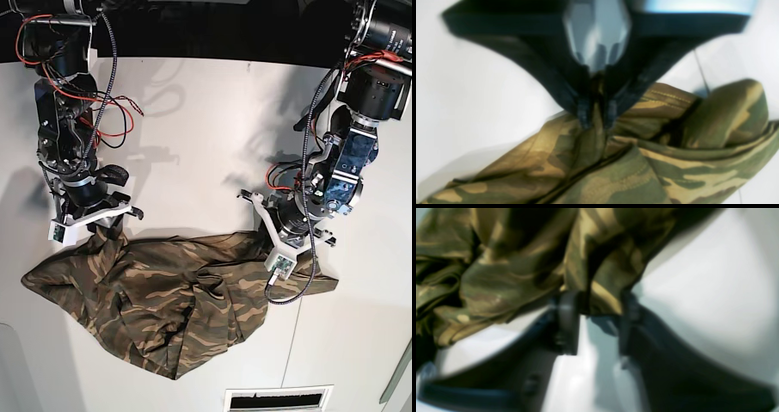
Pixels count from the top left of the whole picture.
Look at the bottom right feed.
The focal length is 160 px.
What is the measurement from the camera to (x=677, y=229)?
10.6 centimetres

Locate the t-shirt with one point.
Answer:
(501, 273)
